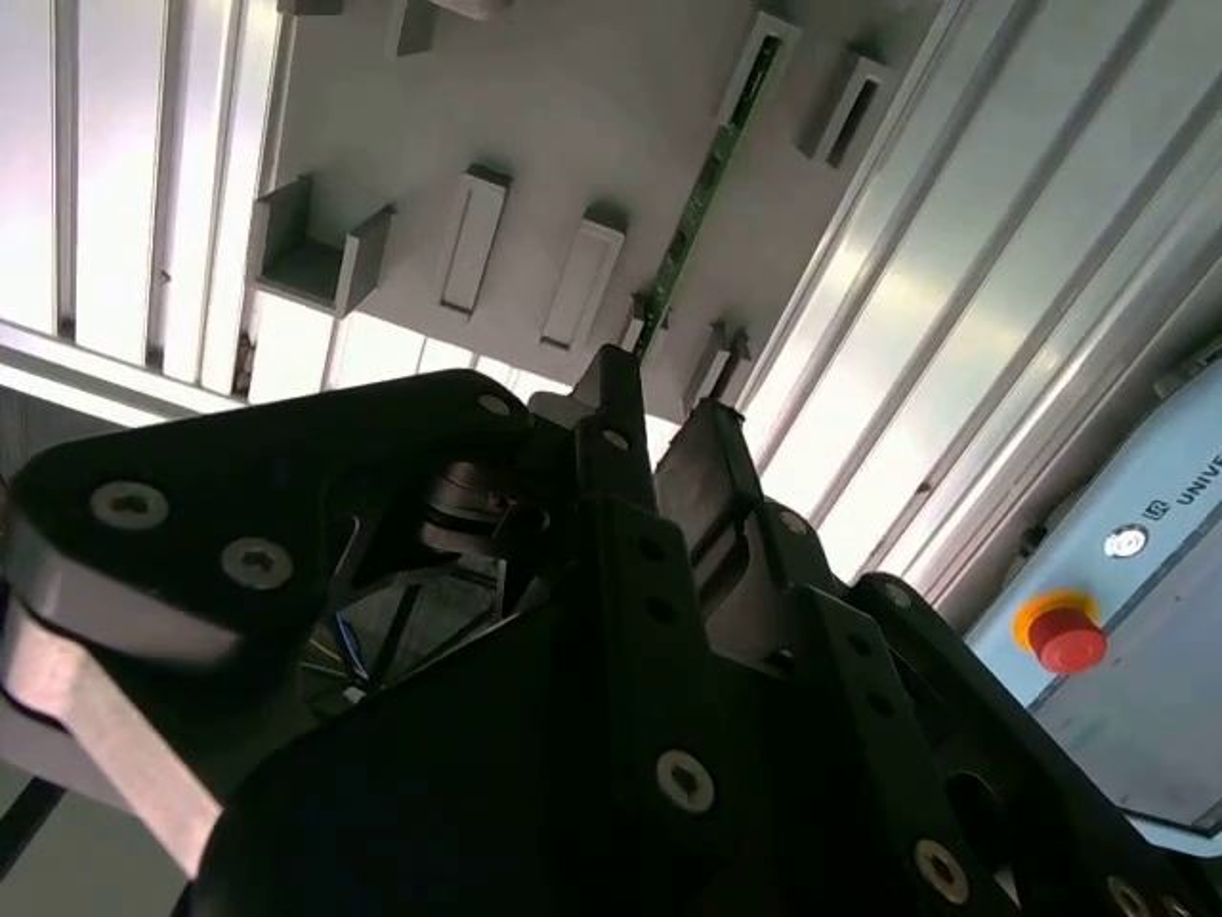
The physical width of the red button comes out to 30 millimetres.
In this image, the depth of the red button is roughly 324 millimetres.
